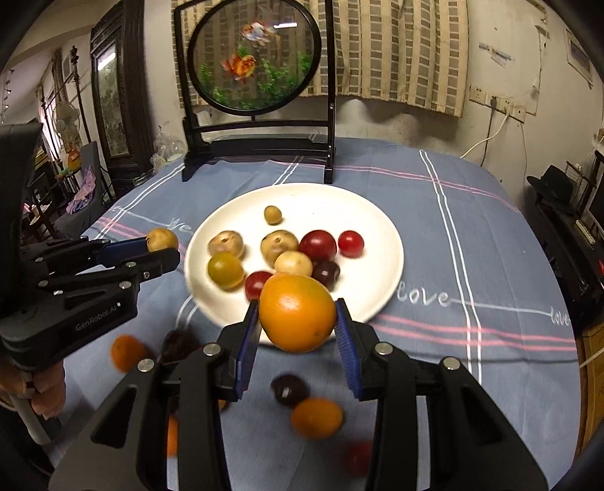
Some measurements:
**Question:** When painting this scene from back to front, would the small red tomato at pixel (351, 244) be painted before the orange at pixel (296, 312)?
**Answer:** Yes.

**Question:** If the arm drove the camera straight at either of the small red tomato at pixel (351, 244) or the orange at pixel (296, 312) at the same speed, which would leave less time to stop before impact?
**Answer:** The orange.

